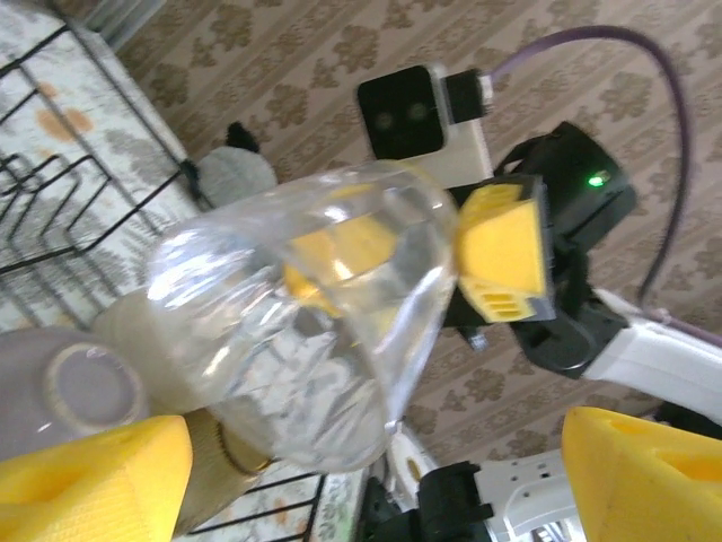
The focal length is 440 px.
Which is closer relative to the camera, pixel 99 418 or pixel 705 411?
pixel 99 418

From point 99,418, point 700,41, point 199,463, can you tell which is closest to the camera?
point 99,418

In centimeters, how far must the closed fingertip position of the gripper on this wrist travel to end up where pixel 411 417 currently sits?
74.0

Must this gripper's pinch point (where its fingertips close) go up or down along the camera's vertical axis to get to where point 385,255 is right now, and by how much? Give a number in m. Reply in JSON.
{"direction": "up", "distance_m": 0.038}

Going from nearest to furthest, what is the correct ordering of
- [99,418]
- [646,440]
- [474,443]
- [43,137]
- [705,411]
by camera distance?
[646,440], [99,418], [705,411], [43,137], [474,443]

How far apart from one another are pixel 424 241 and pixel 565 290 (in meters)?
0.202

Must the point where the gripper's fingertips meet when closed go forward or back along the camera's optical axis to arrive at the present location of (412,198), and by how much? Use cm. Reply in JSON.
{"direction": "forward", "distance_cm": 4.1}

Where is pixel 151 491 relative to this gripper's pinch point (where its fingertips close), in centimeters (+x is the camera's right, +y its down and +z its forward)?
(-4.1, 0.6, -1.3)

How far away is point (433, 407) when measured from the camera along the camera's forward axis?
78.0cm

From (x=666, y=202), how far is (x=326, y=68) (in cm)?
54.3

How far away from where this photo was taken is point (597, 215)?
10.50 inches

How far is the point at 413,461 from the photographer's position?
689 millimetres

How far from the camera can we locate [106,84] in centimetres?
57.5

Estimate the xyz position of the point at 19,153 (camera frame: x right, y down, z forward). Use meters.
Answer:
(-0.309, -0.106, 0.389)

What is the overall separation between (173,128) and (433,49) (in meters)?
0.429

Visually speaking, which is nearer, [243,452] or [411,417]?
[243,452]

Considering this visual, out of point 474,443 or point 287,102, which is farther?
point 474,443

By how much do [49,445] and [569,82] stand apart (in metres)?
0.699

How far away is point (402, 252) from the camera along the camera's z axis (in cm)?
11.6

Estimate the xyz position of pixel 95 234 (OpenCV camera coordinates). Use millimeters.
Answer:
(-255, -35, 412)

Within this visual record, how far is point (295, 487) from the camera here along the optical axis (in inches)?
17.64

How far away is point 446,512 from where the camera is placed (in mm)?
434

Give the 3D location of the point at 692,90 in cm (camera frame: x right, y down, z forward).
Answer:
(45.4, -25.0, 60.3)

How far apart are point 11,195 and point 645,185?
2.503 ft

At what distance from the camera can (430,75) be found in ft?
0.662

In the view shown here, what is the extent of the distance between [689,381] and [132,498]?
0.405 m

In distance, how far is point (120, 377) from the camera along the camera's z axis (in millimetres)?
240
